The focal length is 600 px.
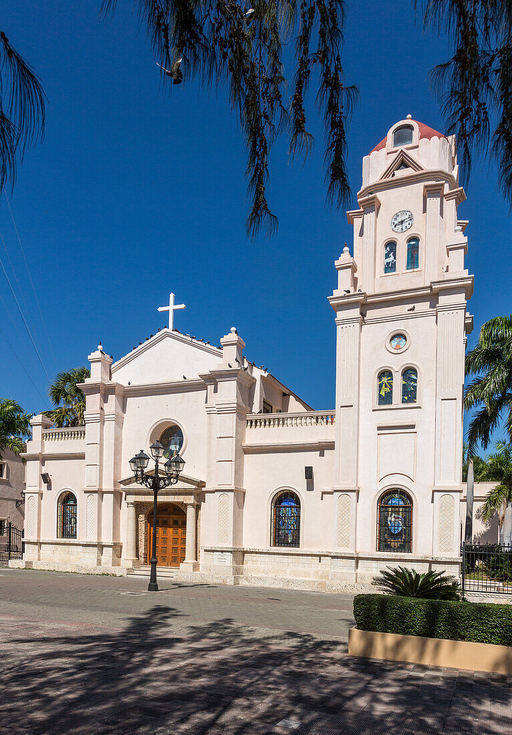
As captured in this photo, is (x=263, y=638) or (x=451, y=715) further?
(x=263, y=638)

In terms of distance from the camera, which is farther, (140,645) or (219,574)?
(219,574)

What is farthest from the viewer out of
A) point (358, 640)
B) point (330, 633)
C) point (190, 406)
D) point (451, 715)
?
point (190, 406)

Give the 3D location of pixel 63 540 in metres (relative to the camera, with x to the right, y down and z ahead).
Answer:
(-8.12, 7.26, 25.06)

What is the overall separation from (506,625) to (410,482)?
407 inches

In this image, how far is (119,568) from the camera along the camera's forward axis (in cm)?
2280

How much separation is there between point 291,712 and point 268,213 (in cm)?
561

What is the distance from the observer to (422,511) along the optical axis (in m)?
18.5

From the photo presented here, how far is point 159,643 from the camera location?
1052 centimetres

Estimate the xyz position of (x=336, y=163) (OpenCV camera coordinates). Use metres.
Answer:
(0.63, -1.60, 4.68)

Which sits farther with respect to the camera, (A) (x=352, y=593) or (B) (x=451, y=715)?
(A) (x=352, y=593)

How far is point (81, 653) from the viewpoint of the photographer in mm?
9547

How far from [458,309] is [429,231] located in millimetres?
3098

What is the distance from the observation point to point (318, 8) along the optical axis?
4.27 m

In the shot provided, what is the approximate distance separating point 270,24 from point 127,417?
21627mm

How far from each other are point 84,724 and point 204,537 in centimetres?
1590

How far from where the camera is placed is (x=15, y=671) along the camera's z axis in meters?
8.29

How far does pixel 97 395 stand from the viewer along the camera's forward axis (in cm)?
2475

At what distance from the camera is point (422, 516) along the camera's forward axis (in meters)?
18.5

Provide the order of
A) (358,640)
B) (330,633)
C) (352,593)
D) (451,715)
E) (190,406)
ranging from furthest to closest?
(190,406), (352,593), (330,633), (358,640), (451,715)

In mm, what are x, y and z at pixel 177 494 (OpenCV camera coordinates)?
(-3009, 4832, 22750)

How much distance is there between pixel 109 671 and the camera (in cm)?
837

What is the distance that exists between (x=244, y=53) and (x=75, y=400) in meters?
31.2
